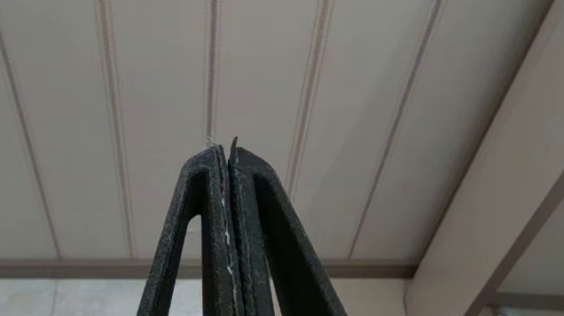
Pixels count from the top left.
Need to know if point [129, 70] is further from the camera than point [52, 298]. (yes/no)
=> no
Estimate the distance from the camera to point [302, 133]. Answer in a sentence.
=> The estimated depth of point [302, 133] from the camera is 73.2 cm.
Tell me how far it is between point [302, 133] and point [129, 70]. Answer in a sentence.
=> From point [302, 133] to point [129, 70] it is 22.9 cm.
I want to know how far point [393, 176] is from point [97, 164]. Answer in a sentence.
=> distance from point [393, 176] to point [97, 164] is roughly 39.3 cm
